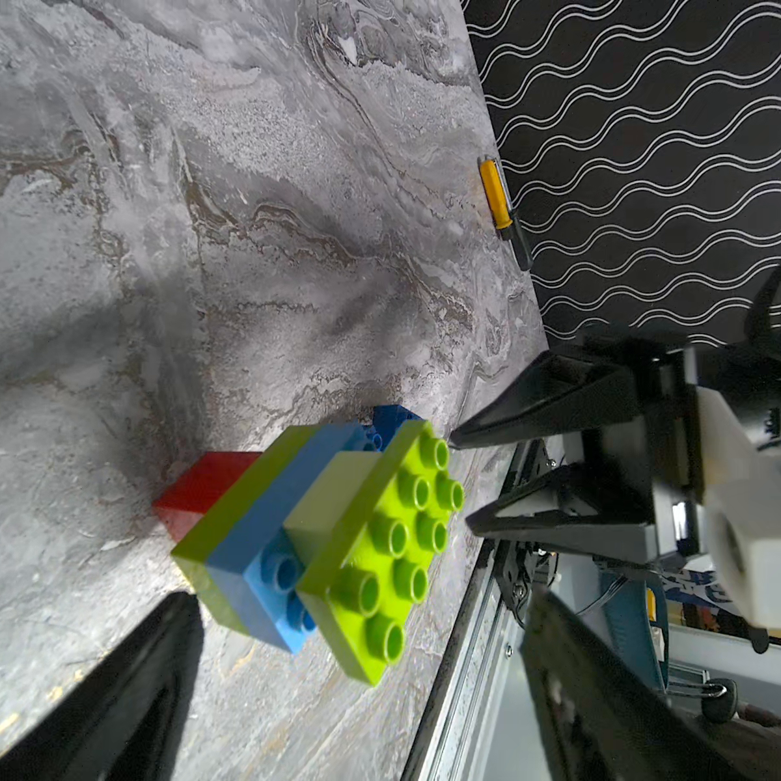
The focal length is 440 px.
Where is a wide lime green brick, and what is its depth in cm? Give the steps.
Pixel: (367, 535)
Opposite edges: (324, 636), (411, 421)
Apparent size = √((411 − 324)² + (636 − 421)²) = 232 px
Real size ≈ 6.2 cm
Depth = focal length × real size ÷ apparent size = 440 × 6.2 ÷ 232 = 11.8 cm
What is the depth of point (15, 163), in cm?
15.0
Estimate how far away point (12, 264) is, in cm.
14.6
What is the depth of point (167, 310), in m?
0.188
